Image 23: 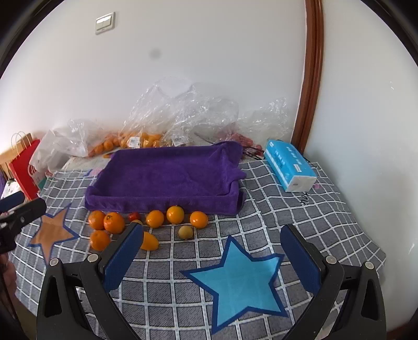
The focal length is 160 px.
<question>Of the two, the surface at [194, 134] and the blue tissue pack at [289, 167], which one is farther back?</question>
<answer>the surface at [194, 134]</answer>
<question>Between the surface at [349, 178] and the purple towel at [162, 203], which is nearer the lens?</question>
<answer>the purple towel at [162, 203]</answer>
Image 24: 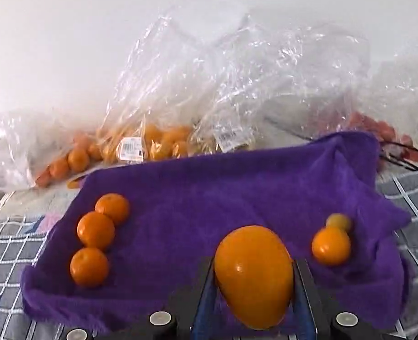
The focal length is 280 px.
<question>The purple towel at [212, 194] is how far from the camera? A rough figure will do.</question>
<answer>330 mm</answer>
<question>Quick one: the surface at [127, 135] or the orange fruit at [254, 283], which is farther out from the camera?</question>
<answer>the surface at [127, 135]</answer>
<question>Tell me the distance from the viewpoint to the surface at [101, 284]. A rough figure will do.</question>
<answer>240 mm</answer>
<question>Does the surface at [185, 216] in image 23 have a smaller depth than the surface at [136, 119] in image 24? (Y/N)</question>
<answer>Y</answer>
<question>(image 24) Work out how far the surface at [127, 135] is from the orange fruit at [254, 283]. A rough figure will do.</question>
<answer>394 mm</answer>
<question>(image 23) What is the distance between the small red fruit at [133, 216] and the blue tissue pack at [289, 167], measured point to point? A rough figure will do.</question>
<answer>352 mm</answer>
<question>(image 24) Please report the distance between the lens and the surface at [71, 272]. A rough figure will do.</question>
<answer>236 mm</answer>
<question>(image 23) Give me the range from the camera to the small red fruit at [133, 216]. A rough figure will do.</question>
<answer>277 mm</answer>
